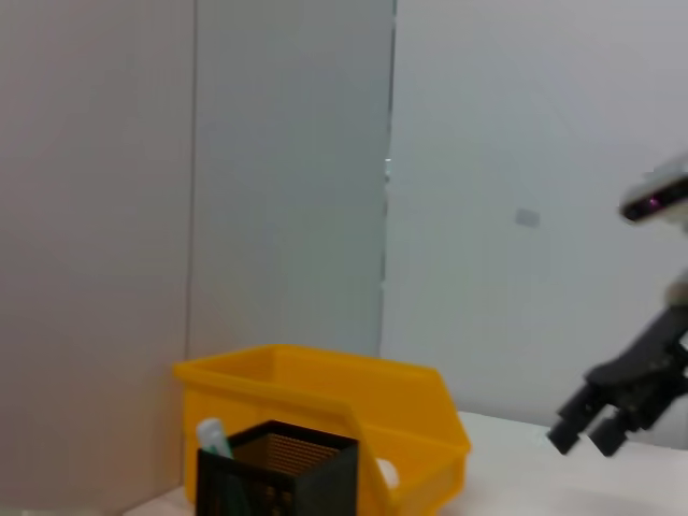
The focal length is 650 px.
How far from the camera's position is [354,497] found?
40.6 centimetres

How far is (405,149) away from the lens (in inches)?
36.27

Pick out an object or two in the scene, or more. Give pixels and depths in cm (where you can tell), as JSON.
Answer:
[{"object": "trash can", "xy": [324, 397], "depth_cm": 47.0}, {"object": "pen holder", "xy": [280, 472]}]

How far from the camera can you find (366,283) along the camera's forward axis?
0.90m

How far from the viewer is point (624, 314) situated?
0.81m

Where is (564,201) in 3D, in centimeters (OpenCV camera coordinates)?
(28.9, -7.5, 83.3)

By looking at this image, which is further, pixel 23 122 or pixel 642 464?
pixel 642 464

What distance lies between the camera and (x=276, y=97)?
0.68 m

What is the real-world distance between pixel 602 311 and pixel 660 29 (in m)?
0.34

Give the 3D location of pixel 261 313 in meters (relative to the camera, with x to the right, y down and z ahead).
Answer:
(-0.078, 0.055, 0.687)

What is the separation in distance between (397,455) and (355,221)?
0.36 metres

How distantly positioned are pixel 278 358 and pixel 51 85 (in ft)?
1.07

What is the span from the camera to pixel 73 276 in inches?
18.94

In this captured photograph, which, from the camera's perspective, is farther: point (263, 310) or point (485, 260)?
point (485, 260)

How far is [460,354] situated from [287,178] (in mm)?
363

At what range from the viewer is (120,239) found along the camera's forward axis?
0.52 metres

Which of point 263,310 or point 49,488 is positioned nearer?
point 49,488

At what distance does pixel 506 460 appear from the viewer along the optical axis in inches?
27.57
